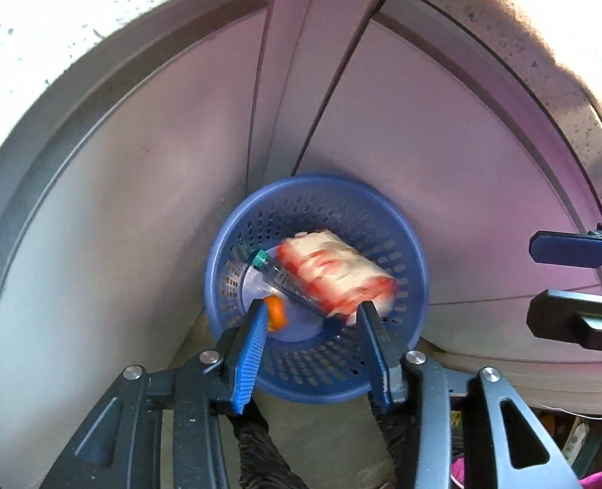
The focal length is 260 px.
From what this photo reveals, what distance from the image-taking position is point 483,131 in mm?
149

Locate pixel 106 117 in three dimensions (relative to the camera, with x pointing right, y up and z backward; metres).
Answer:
(-0.073, 0.047, -0.070)

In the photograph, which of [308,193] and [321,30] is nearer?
[321,30]

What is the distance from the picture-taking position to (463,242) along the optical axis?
270 mm

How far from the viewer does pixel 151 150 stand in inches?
4.55

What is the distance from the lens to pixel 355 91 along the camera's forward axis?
0.635 feet

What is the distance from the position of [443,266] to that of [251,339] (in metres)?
0.329

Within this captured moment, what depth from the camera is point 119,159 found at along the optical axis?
94 millimetres

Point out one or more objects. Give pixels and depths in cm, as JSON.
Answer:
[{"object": "blue perforated basket", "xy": [399, 232], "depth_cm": 30.6}, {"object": "green cap", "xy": [260, 258], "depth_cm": 36.7}, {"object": "red-and-white wrapper", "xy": [335, 270], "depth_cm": 30.3}]

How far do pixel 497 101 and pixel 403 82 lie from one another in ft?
0.238

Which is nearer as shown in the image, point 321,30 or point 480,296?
point 321,30

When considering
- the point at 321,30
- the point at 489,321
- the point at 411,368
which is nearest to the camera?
the point at 411,368

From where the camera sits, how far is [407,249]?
30.6cm

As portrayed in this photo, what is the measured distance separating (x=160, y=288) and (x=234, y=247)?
9.6 cm

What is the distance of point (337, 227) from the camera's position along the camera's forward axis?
0.369 m

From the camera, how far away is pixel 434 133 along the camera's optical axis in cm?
18.3

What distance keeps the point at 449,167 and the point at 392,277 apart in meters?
0.166

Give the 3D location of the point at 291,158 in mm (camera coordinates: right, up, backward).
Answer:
(-12, 112, -332)
